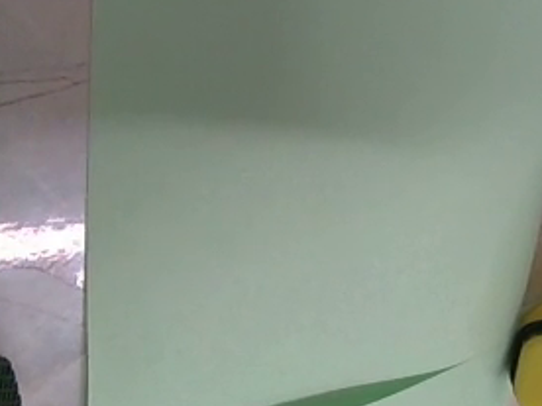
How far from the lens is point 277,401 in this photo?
136 mm

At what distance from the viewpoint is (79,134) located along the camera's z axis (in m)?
0.092

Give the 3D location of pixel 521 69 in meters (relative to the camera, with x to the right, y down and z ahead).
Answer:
(0.045, -0.024, 0.136)

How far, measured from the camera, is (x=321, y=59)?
0.355 feet

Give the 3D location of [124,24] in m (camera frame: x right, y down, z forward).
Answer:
(-0.017, -0.021, 0.089)

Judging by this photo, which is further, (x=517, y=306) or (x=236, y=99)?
(x=517, y=306)

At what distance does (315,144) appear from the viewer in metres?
0.115

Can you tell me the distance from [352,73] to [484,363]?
8.7cm

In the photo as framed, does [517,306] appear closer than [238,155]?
No

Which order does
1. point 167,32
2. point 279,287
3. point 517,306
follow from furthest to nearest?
point 517,306
point 279,287
point 167,32

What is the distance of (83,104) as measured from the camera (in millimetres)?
91

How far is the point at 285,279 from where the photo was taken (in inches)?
4.87

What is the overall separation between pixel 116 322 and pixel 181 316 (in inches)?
0.41

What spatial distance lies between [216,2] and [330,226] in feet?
0.146

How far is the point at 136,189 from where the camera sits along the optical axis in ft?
0.329

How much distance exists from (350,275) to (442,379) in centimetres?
4.6

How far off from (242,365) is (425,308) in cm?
4.1

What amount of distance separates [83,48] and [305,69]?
1.30 inches

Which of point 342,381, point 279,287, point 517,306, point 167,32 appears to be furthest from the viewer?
point 517,306

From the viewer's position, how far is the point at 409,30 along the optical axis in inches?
4.55

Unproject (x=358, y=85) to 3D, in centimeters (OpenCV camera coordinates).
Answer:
(1.3, -1.8, 11.4)

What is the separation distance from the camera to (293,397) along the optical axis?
0.138 meters

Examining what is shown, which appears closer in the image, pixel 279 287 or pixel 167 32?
pixel 167 32
